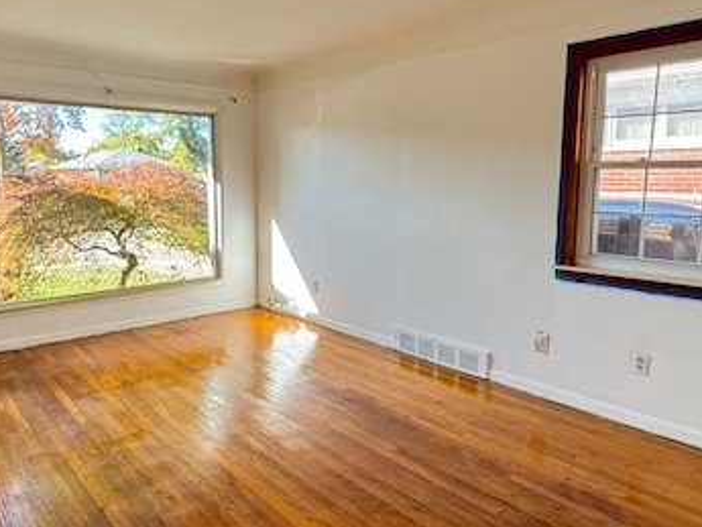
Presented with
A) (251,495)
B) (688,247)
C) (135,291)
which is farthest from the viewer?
(135,291)

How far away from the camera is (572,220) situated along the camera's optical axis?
3177 millimetres

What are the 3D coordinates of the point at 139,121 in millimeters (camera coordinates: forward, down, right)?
(4275, -1229, -1832)

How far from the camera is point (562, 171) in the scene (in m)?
3.13

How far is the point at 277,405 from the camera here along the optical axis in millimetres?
3032

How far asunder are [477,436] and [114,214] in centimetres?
327

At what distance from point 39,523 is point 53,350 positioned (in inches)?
86.5

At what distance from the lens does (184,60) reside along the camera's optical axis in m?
4.24

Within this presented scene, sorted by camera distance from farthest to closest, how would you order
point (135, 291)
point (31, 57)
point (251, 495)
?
point (135, 291)
point (31, 57)
point (251, 495)

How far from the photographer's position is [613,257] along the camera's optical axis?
10.3ft

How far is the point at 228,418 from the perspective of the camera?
2.84 meters

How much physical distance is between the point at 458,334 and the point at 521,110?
1488mm

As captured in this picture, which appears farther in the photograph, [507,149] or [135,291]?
[135,291]

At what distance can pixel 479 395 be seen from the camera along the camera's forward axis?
3.33 meters

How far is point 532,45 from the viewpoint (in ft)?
10.3

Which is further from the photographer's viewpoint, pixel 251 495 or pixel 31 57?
pixel 31 57

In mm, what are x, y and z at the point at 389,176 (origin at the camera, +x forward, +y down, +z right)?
(3993, -666, 261)

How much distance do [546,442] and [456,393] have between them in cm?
64

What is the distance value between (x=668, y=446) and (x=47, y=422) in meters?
3.14

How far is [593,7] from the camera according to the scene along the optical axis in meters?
2.92

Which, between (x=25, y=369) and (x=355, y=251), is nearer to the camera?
(x=25, y=369)

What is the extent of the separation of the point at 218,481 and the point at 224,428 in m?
0.47

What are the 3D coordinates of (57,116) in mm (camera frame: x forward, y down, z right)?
(3787, -1144, -2289)
